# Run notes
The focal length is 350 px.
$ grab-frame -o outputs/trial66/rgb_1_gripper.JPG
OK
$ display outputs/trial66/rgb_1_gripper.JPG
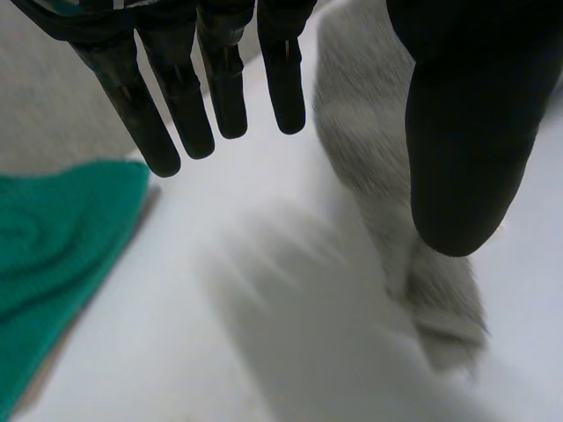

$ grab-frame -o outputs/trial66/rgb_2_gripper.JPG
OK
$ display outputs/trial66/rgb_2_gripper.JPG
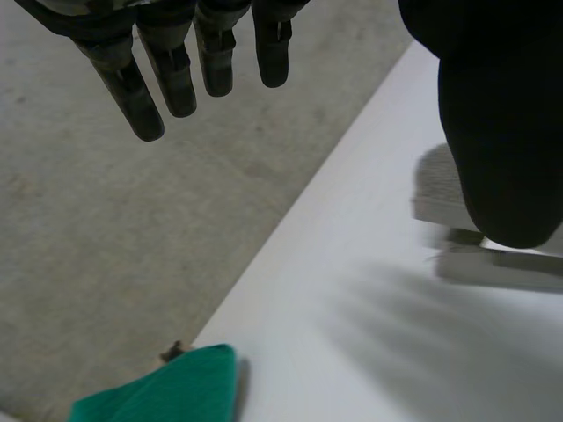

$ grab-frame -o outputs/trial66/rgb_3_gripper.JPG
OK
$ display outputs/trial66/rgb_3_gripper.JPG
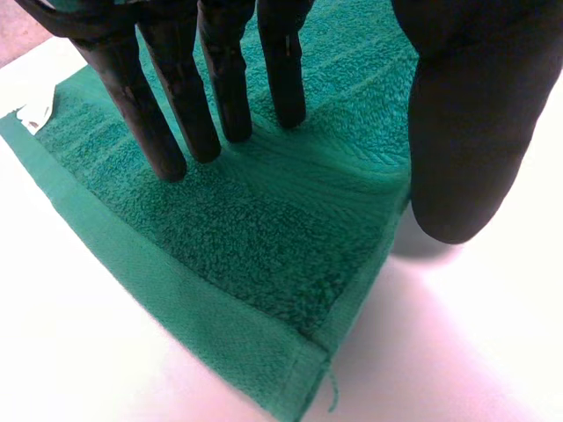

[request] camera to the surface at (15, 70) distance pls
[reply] 0.50 metres
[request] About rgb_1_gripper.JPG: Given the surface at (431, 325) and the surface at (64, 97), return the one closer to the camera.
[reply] The surface at (431, 325)
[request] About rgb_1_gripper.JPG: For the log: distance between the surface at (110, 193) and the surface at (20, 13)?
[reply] 0.39 metres
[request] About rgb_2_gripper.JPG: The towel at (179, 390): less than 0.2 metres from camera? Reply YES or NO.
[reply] NO
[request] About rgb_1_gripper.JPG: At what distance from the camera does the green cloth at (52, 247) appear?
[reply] 0.31 metres
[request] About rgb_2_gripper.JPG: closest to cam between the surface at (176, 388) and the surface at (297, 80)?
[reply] The surface at (176, 388)
